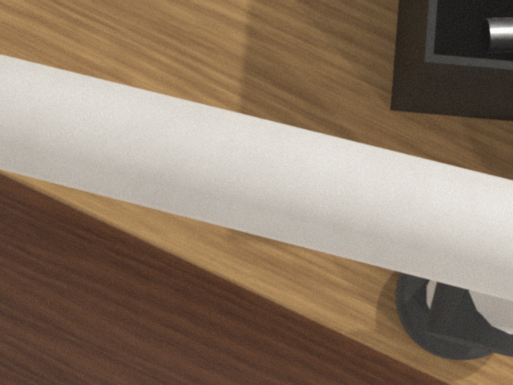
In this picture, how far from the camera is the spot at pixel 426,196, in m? about 0.795 m
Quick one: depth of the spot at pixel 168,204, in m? about 0.825 m
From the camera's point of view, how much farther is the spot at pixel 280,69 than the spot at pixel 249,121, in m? about 0.493 m
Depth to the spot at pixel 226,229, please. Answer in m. about 1.301 m
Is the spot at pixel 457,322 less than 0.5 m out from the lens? nope
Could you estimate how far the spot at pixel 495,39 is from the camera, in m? about 1.203 m
